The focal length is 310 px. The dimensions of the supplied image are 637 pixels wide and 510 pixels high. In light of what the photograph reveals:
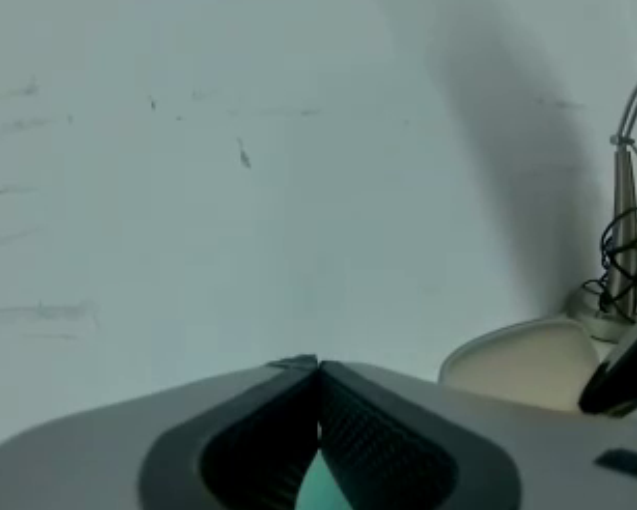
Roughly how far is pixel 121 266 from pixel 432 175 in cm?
31.4

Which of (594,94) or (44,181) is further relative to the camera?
(594,94)

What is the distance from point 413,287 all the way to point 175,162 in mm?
262

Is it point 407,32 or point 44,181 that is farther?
point 407,32

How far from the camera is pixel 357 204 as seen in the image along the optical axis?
0.295 metres

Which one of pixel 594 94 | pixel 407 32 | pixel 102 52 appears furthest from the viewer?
pixel 594 94

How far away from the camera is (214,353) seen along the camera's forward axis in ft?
0.921

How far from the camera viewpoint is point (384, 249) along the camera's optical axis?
1.014ft

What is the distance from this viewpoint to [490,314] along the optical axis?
1.176 feet

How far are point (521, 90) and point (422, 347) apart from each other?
346 mm

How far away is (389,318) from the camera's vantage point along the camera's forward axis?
0.321 metres

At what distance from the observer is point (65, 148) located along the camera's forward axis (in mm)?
220

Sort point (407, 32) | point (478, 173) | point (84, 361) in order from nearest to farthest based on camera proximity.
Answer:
1. point (84, 361)
2. point (407, 32)
3. point (478, 173)

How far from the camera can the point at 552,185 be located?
0.361m

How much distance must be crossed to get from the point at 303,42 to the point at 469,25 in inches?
8.50

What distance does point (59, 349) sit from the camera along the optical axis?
24.3 cm

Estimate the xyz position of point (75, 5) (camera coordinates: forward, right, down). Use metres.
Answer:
(0.194, -0.232, -0.229)

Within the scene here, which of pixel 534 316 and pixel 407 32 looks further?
pixel 534 316

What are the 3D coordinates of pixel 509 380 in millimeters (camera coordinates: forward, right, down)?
(238, 161, 110)

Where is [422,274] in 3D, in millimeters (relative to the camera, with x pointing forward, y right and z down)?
(324, 110, 22)

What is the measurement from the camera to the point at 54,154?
21.8 cm

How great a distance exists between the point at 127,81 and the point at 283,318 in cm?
25.8

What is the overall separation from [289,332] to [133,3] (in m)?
0.348
